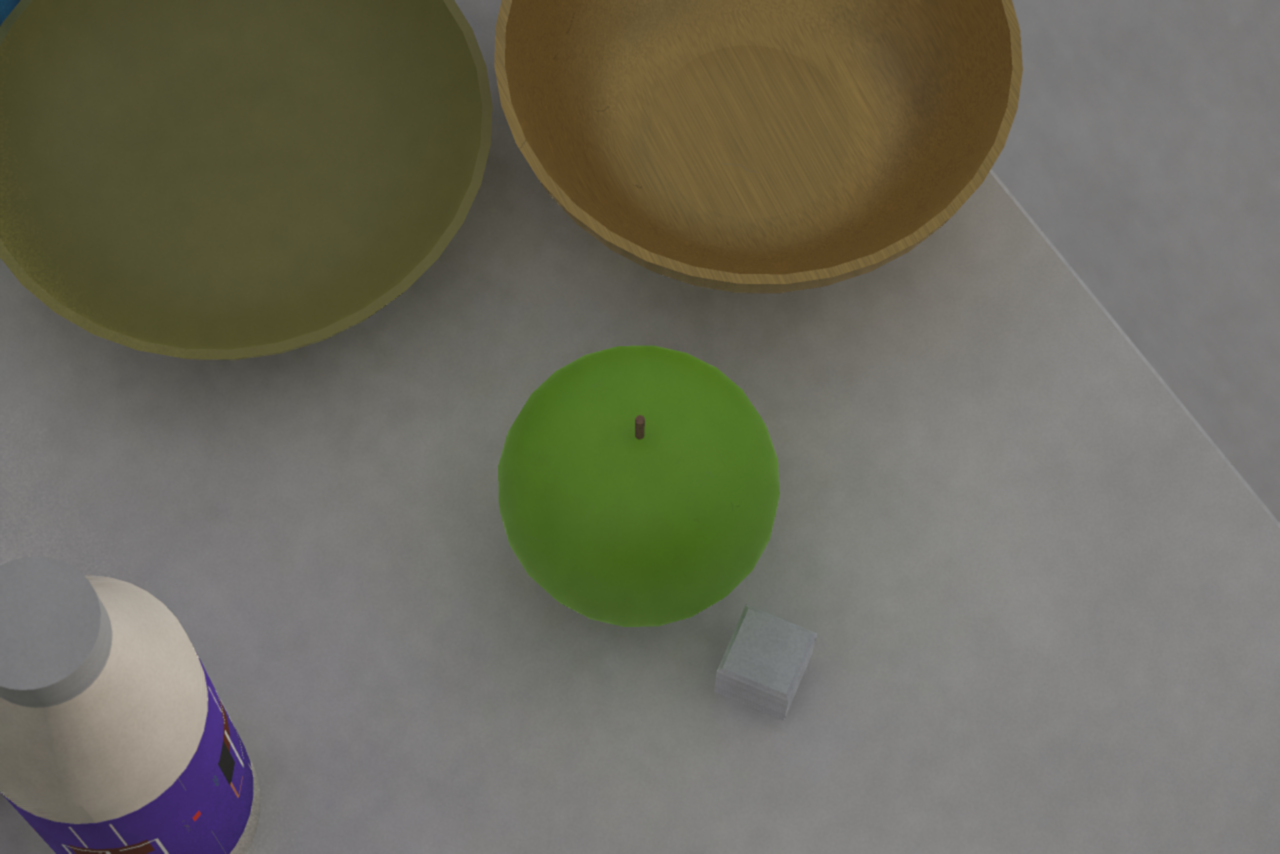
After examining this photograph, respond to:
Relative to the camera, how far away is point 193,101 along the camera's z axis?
2.450 feet

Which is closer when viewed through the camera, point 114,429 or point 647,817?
point 647,817

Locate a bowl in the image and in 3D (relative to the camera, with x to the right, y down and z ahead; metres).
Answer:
[234,163], at (-0.123, -0.080, 0.738)

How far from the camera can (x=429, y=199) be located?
0.72 meters

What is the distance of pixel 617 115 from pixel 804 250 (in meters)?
0.07

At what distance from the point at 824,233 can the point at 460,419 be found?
122mm

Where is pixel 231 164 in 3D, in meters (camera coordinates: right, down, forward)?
(-0.124, -0.080, 0.738)

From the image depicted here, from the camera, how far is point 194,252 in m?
0.73

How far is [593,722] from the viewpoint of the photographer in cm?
67.4

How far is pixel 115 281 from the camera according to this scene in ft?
2.35

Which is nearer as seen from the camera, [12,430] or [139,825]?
[139,825]

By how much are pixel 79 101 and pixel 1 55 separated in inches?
1.15

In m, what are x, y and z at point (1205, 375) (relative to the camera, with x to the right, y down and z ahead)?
(0.270, -0.025, 1.160)

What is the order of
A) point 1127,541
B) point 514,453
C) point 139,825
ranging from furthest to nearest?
point 1127,541 > point 514,453 > point 139,825

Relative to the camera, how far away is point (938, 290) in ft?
2.39

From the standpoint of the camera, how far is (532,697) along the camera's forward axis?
2.221 feet

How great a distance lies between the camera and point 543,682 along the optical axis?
679 mm

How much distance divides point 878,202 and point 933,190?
21 millimetres
